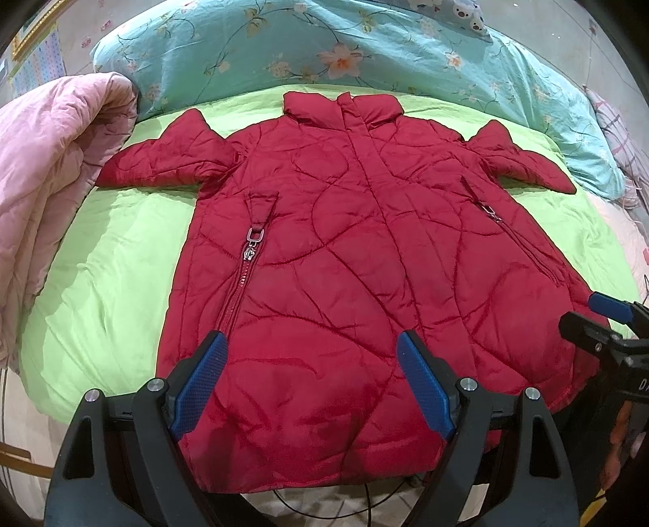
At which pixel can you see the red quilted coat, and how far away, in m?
(345,264), 0.250 m

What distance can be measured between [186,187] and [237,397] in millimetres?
348

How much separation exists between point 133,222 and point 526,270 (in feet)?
1.857

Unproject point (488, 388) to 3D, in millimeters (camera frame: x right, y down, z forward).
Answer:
(153, 107, 159)

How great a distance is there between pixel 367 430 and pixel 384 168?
350 mm

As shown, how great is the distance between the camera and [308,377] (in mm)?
183

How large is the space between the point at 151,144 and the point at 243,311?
1.375 ft

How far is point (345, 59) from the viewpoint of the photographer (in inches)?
17.52

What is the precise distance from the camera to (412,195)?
0.307 metres

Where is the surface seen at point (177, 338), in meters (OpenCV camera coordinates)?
(-0.120, 0.064, 0.193)

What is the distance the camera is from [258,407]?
16.6cm

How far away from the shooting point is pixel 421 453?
0.472 feet

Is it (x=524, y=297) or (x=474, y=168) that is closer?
(x=524, y=297)

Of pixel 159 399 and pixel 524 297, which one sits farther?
pixel 524 297

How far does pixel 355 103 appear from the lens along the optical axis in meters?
0.442

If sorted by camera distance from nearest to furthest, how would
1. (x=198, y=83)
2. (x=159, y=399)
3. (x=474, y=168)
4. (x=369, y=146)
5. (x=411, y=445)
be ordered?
(x=159, y=399) → (x=411, y=445) → (x=474, y=168) → (x=369, y=146) → (x=198, y=83)

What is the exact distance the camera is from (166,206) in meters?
0.352

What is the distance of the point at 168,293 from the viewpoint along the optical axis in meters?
0.262
